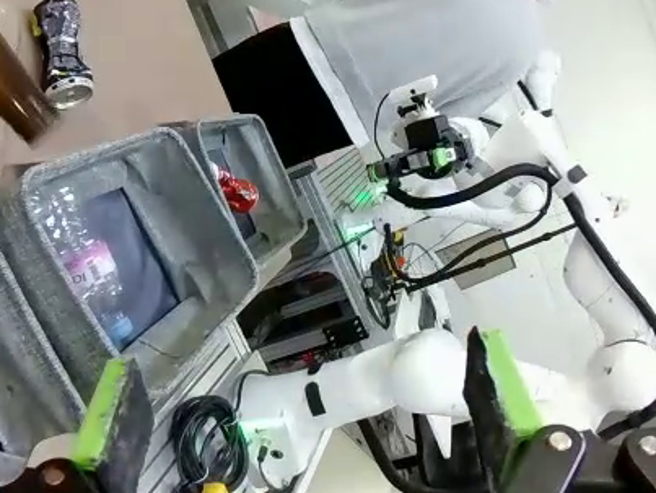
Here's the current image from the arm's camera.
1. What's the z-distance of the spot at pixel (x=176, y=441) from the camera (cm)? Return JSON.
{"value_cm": 83.9}
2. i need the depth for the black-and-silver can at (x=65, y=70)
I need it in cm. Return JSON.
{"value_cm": 58.5}
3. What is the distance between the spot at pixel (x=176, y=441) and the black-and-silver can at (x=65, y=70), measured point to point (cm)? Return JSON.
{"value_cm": 55.5}
